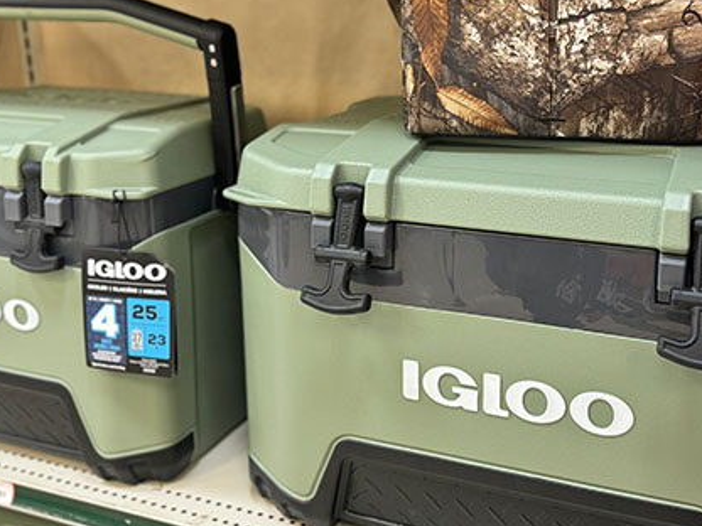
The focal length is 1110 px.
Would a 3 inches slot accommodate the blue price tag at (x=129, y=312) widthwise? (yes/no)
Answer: no
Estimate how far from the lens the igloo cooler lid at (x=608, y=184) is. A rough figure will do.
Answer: about 40 inches
